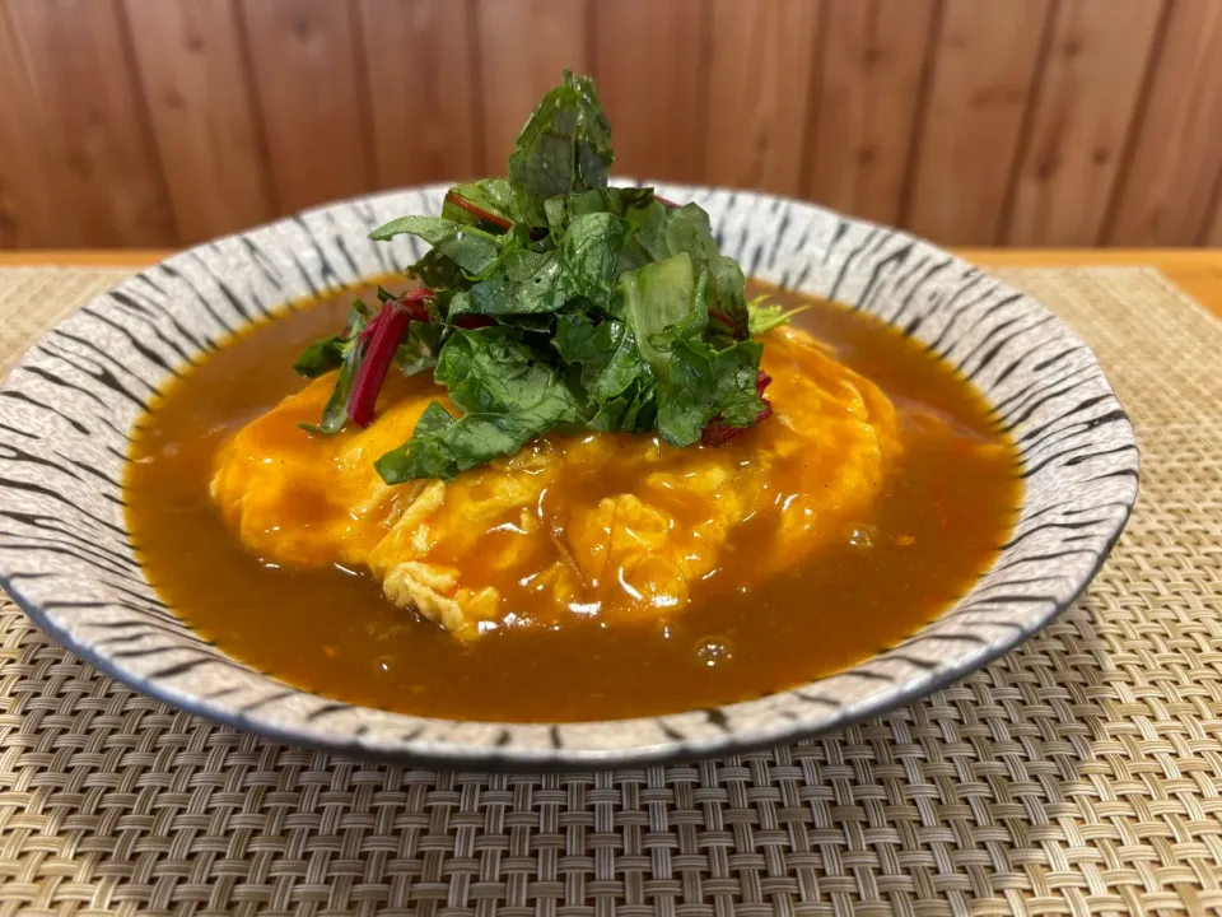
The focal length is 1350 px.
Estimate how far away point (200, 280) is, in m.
0.35
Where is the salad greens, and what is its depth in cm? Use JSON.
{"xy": [555, 311], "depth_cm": 26.7}
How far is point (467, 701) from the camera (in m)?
0.24
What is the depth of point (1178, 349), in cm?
36.3
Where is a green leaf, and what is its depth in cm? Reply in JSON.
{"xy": [486, 406], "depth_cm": 26.5}
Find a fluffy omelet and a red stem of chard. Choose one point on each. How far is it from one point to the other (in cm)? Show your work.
Fluffy omelet: pixel (563, 501), depth ≈ 27.0 cm
Red stem of chard: pixel (378, 357), depth ≈ 28.7 cm
Difference in the image plane ≈ 5.0 cm
Depth difference = 28.7 - 27.0 = 1.7 cm
Straight-line distance = √(difference in the image plane² + depth difference²) = √(5.0² + 1.7²) = 5.3 cm
